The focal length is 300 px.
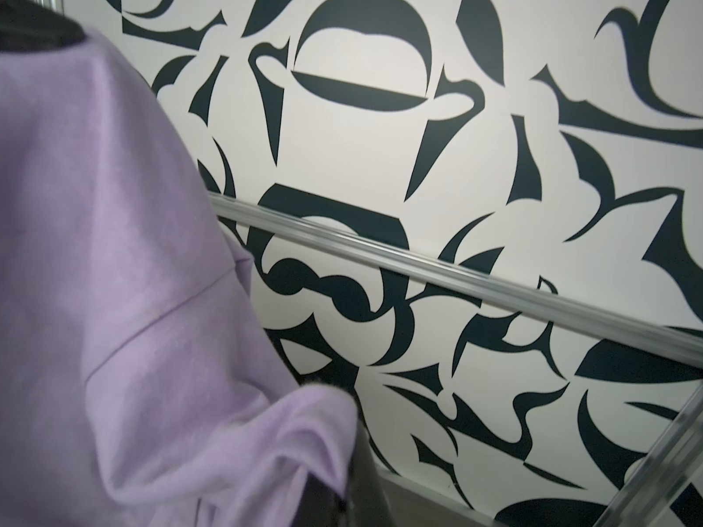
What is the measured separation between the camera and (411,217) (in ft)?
1.580

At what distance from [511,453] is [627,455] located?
0.555ft

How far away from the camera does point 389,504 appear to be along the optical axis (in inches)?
21.12

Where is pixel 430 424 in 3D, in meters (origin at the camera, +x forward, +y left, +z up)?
(0.571, -0.152, -0.292)

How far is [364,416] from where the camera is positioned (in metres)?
0.606

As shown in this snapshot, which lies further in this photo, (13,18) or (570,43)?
(570,43)

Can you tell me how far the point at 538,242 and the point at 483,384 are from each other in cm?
24.9

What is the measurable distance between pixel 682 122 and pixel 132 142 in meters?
0.556

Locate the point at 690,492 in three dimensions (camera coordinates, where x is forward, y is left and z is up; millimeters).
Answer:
(436, -489, -308)

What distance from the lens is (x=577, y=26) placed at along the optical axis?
1.209 ft

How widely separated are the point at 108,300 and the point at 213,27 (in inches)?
21.75

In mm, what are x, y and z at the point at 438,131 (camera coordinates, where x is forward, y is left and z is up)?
(438, -126, 181)

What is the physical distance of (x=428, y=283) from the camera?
1.659 feet

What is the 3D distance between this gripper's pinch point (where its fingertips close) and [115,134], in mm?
124

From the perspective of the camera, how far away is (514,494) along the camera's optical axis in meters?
0.558

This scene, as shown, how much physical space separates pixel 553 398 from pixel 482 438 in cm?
14.2

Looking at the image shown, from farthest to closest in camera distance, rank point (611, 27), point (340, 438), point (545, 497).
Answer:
point (545, 497) > point (611, 27) > point (340, 438)

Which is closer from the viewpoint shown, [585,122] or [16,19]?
[16,19]

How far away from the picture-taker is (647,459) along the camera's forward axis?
18.68 inches

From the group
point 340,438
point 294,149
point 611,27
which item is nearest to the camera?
point 340,438

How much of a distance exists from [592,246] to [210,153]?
640mm

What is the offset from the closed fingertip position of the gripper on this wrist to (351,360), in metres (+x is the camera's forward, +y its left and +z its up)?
(0.491, -0.003, -0.130)

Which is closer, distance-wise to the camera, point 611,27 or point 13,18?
point 13,18

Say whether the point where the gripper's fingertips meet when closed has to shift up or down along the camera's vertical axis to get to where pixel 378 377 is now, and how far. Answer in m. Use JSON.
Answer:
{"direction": "down", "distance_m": 0.160}

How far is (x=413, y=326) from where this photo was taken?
53.3 centimetres

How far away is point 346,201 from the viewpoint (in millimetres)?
503

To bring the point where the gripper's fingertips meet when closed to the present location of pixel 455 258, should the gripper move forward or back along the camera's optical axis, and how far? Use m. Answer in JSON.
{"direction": "forward", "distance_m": 0.387}
